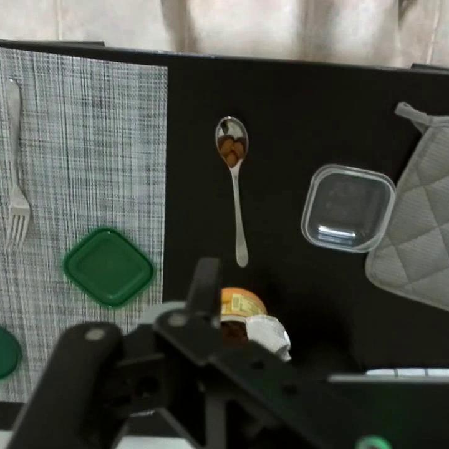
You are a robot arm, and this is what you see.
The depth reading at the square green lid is 53.0 centimetres.
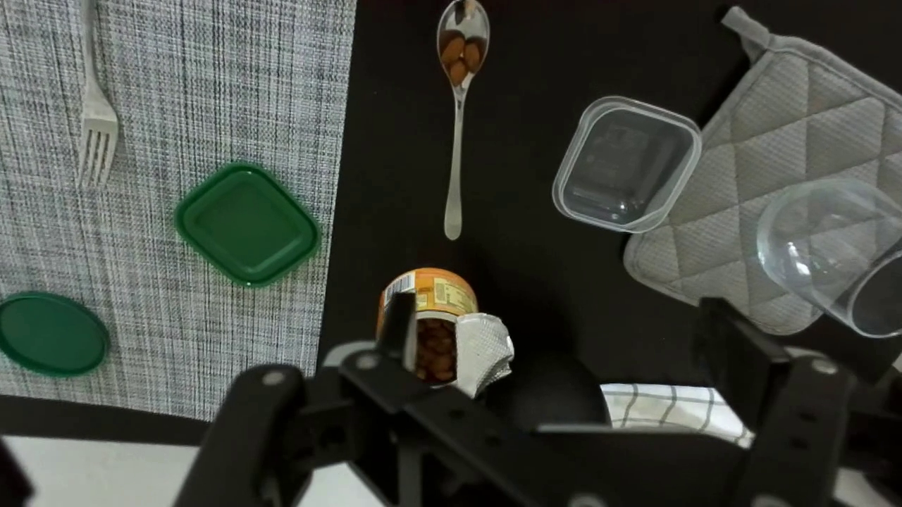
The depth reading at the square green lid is 39.0 centimetres.
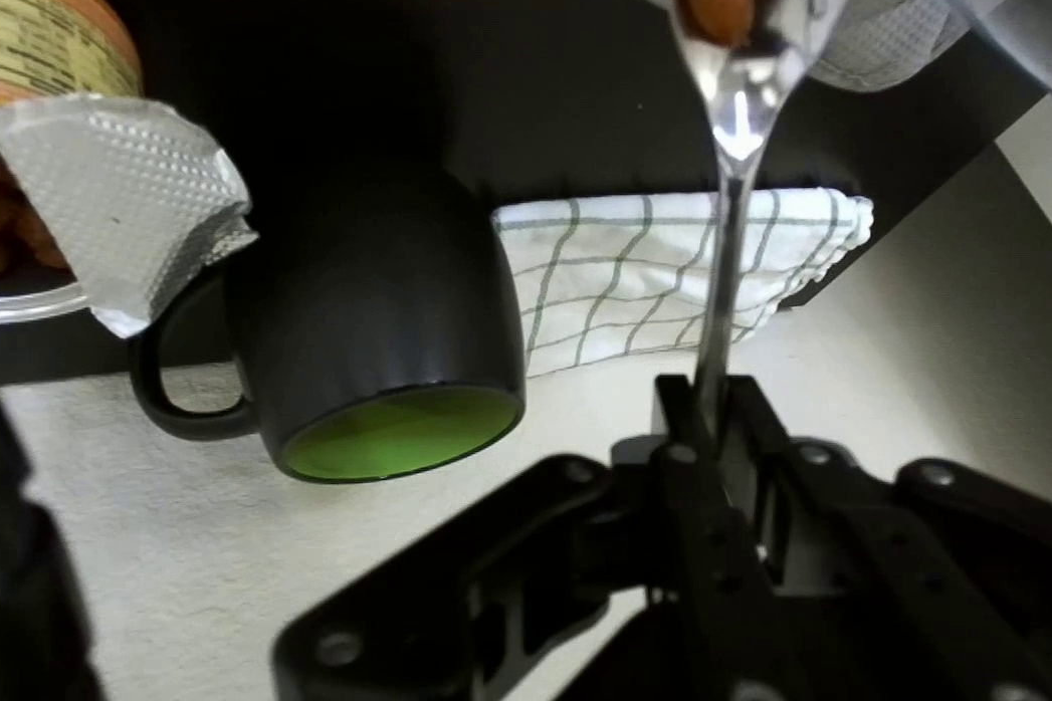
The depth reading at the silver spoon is 13.5 centimetres.
